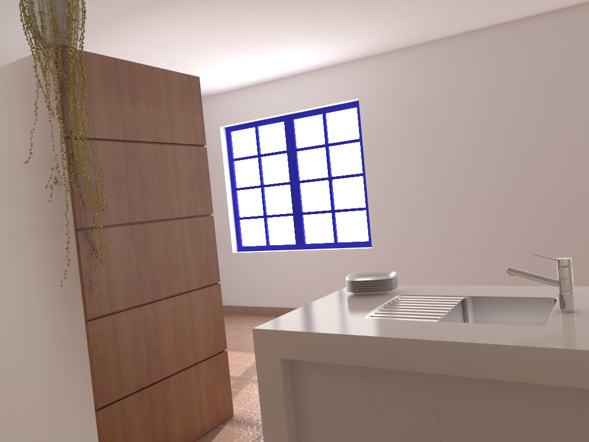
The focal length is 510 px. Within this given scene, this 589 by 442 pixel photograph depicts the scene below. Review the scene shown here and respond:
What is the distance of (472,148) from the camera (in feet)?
14.2

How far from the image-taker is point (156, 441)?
2.52 m

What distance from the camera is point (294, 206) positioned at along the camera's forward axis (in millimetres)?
5439

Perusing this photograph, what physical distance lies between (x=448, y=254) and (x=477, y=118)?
120cm

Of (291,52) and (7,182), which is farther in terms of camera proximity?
(291,52)

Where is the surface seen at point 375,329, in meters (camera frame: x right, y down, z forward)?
(0.26, 0.35, 1.65)

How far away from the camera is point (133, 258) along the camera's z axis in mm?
2465

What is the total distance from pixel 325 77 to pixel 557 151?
2194 millimetres

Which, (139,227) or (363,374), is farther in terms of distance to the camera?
(139,227)

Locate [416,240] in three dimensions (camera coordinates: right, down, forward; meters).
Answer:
(1.11, 0.18, 4.67)

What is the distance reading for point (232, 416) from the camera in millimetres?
3021

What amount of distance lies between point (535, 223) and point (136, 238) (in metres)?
3.18

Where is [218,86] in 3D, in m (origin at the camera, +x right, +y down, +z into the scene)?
(-0.79, -1.41, 5.34)

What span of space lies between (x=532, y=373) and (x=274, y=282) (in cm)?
429

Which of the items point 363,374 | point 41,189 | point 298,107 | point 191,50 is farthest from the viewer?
point 298,107

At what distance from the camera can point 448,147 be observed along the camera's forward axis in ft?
14.6

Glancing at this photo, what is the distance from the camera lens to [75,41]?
7.36 ft

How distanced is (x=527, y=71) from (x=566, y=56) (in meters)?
0.28

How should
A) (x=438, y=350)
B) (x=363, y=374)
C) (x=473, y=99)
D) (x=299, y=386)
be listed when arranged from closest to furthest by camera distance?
(x=438, y=350)
(x=363, y=374)
(x=299, y=386)
(x=473, y=99)

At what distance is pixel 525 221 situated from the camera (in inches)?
164

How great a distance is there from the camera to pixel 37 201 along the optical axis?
92.8 inches

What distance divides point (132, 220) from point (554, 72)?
11.1ft

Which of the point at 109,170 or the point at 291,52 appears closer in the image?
the point at 109,170
